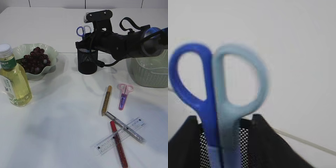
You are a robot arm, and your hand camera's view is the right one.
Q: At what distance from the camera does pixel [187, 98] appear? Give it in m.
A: 0.111 m
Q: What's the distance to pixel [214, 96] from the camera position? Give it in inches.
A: 4.3 in
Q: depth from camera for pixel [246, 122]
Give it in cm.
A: 17.1 cm
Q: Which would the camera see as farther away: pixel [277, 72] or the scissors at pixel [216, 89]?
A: pixel [277, 72]
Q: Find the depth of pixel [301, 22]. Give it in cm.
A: 46.5 cm
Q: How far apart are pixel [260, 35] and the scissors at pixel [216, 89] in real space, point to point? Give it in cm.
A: 33.5 cm
